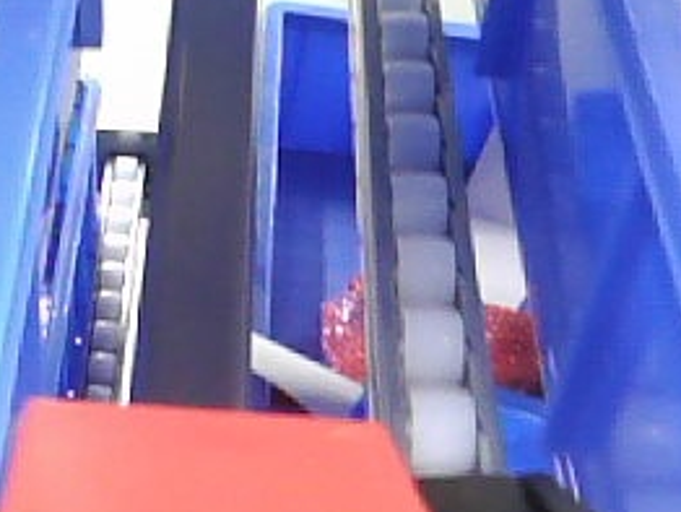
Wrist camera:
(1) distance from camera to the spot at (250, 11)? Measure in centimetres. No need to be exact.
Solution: 53 cm.
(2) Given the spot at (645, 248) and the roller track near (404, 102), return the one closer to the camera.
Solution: The spot at (645, 248).
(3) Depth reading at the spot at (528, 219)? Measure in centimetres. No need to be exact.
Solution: 47 cm.
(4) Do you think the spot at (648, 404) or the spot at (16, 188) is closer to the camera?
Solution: The spot at (16, 188).
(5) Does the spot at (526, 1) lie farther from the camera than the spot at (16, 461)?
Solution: Yes.
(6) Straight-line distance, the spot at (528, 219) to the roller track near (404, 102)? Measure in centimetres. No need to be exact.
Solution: 13 cm.
